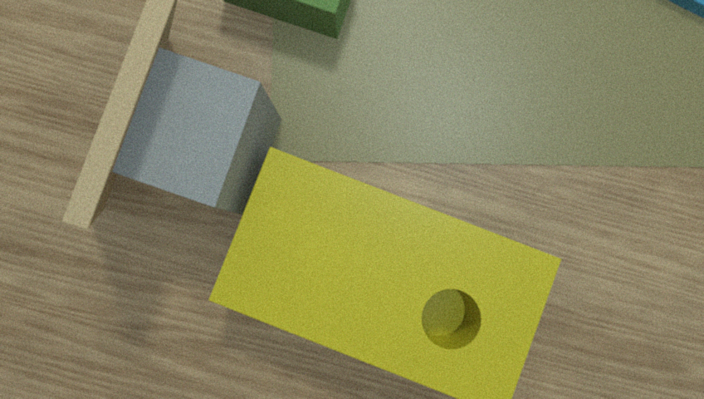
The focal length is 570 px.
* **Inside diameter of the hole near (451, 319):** 0.037 metres
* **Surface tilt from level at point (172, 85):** 0 degrees
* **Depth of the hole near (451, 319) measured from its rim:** 0.054 metres
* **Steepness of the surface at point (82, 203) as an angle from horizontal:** 22 degrees
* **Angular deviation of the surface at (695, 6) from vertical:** 1 degree
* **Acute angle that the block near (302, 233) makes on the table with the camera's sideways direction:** 21 degrees
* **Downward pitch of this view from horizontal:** 86 degrees
